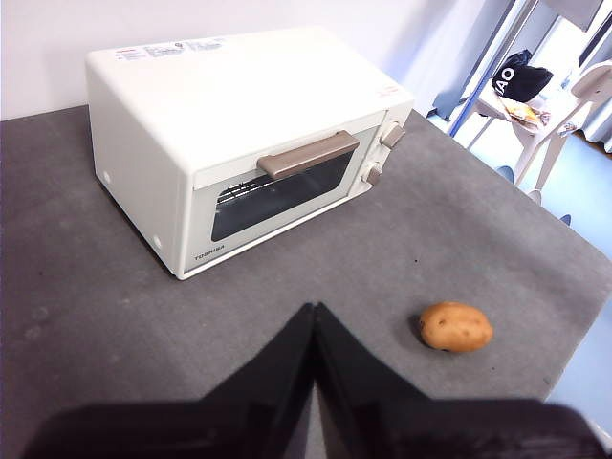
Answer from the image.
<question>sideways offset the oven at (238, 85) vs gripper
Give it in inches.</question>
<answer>left: 3.4 inches</answer>
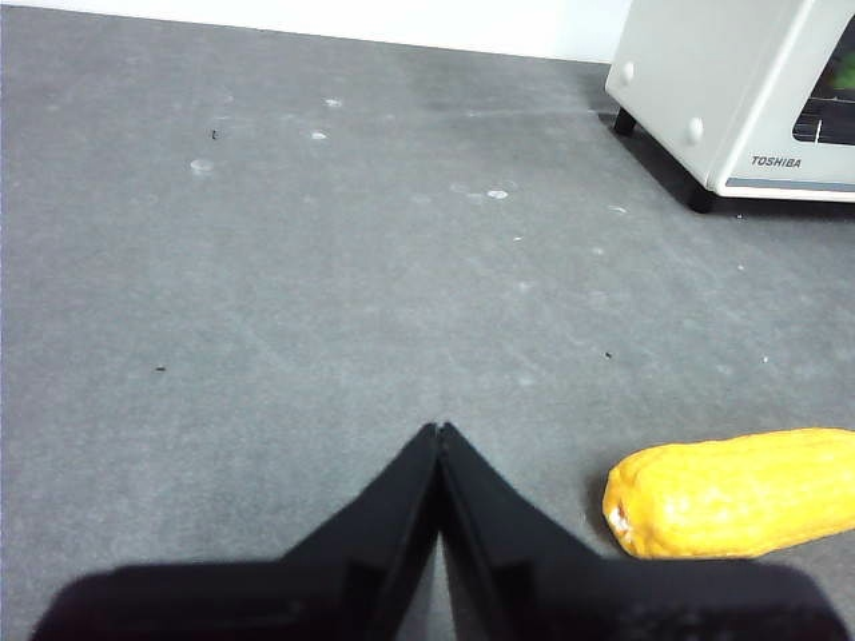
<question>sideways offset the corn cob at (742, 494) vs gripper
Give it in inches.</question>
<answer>right: 4.0 inches</answer>
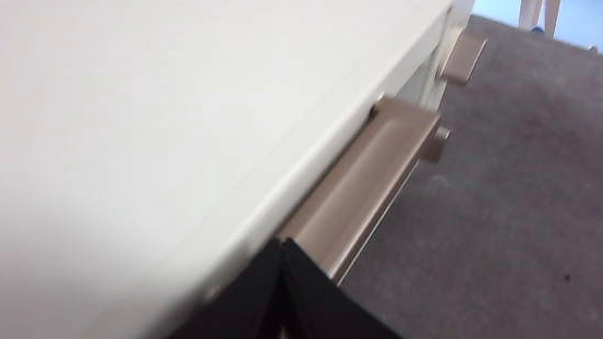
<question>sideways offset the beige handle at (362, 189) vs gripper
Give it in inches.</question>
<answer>right: 1.1 inches</answer>
